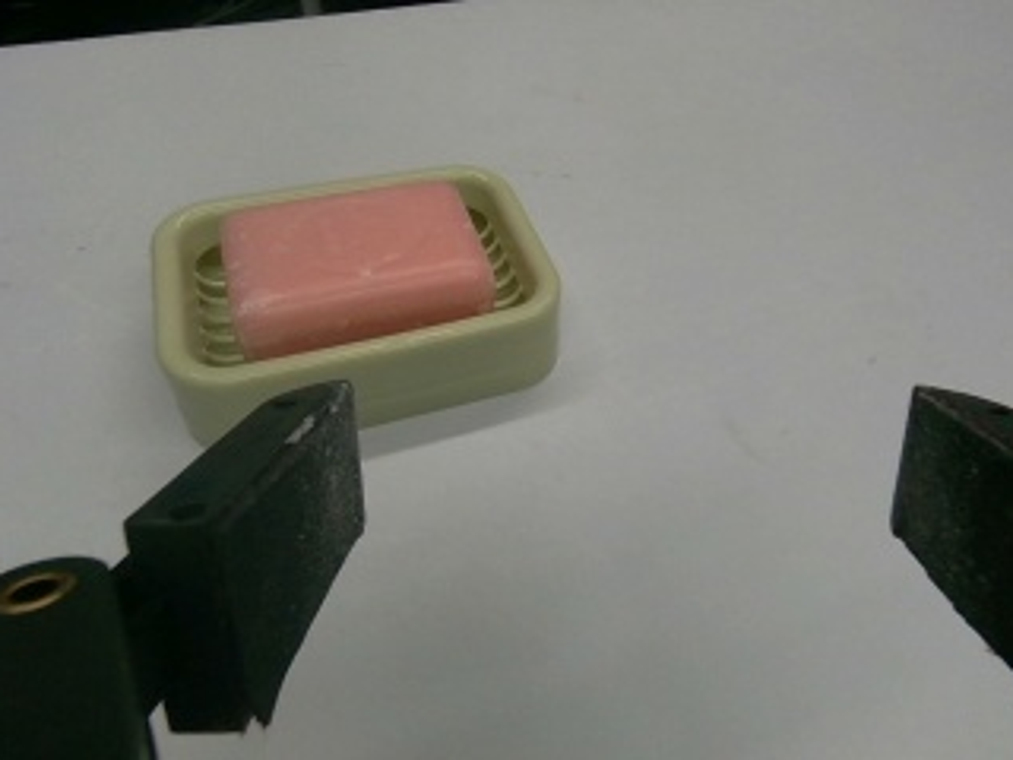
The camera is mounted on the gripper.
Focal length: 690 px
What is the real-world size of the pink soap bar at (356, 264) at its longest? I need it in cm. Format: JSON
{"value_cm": 7.3}

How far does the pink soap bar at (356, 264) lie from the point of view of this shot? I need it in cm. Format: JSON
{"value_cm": 20.4}

